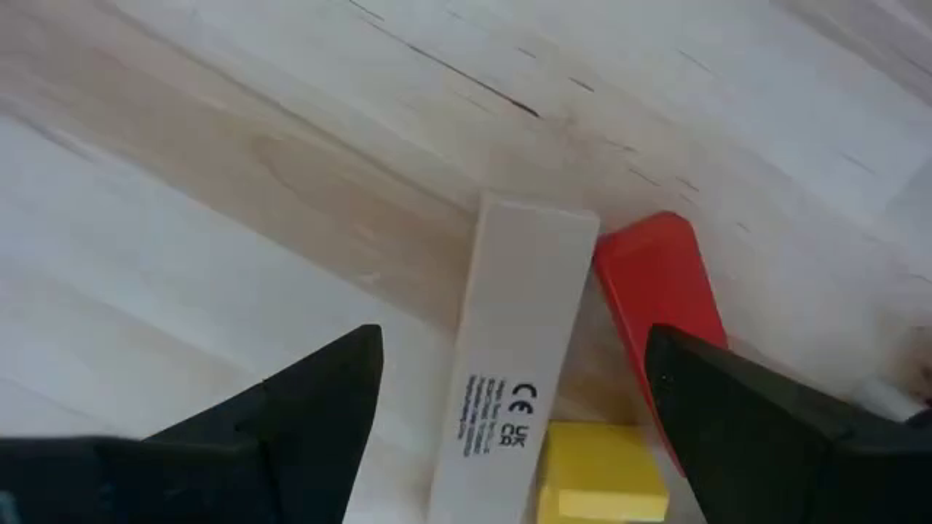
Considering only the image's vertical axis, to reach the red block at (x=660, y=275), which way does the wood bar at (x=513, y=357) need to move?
up
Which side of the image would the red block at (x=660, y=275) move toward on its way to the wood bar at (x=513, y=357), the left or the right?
left
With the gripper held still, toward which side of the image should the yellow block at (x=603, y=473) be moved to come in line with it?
left
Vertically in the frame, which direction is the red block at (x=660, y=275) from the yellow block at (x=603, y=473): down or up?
up
